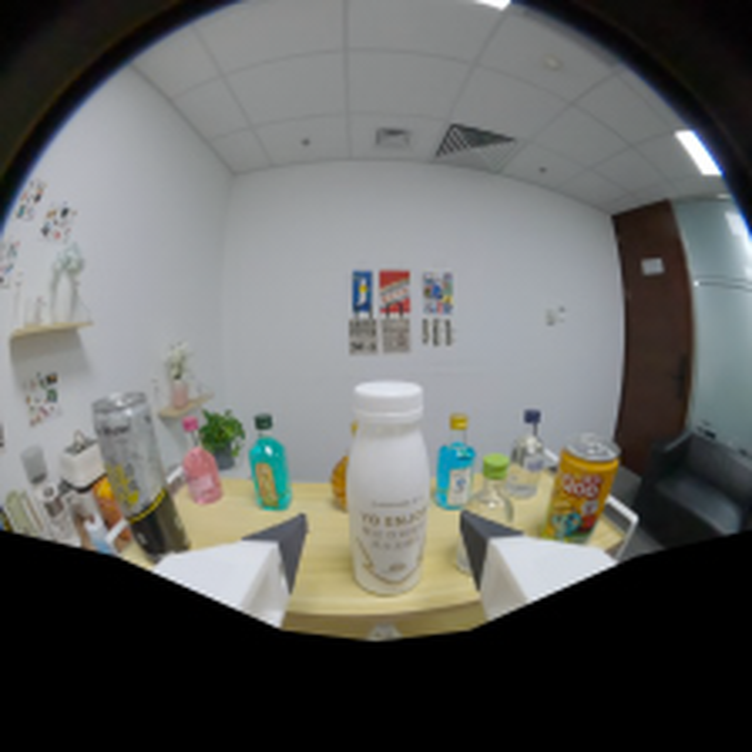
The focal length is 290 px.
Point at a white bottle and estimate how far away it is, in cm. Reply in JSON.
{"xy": [387, 488], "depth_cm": 15.2}
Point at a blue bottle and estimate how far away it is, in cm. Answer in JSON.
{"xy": [270, 464], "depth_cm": 26.4}
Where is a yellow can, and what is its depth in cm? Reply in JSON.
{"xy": [579, 488], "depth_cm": 16.9}
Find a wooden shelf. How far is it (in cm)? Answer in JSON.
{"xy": [320, 511], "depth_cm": 27.6}
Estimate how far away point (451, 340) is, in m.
2.007
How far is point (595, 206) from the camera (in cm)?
185.8
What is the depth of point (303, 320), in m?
1.929
